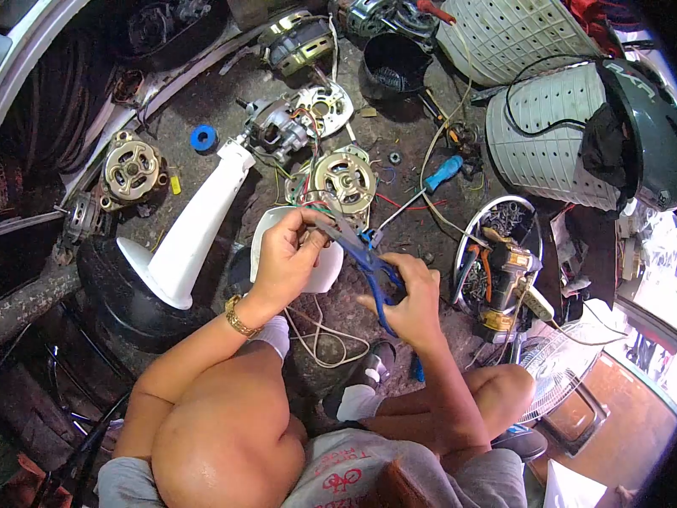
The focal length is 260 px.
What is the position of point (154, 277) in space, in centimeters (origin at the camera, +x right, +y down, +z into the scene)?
(-28.5, 3.7, 33.5)

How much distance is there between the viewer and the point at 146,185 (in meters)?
0.37

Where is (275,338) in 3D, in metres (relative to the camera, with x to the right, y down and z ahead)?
(-0.110, 0.151, 0.441)

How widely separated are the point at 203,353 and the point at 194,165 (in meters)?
0.39

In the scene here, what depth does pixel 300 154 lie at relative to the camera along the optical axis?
49.9 centimetres

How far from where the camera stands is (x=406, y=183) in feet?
1.72

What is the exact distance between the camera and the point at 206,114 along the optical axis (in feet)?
1.44

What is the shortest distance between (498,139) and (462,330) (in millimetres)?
501

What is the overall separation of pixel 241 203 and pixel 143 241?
25.8cm

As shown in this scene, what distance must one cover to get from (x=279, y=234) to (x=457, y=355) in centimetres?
67.7

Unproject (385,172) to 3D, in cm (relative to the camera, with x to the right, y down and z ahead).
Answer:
(9.7, -16.6, 51.1)

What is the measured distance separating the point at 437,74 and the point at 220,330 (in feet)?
2.17

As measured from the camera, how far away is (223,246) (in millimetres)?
519

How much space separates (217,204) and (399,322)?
31.8 centimetres

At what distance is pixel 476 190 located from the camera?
557 millimetres

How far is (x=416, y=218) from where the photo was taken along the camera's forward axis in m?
0.55

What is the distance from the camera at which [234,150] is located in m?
0.39

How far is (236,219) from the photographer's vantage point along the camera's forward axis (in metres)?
0.51
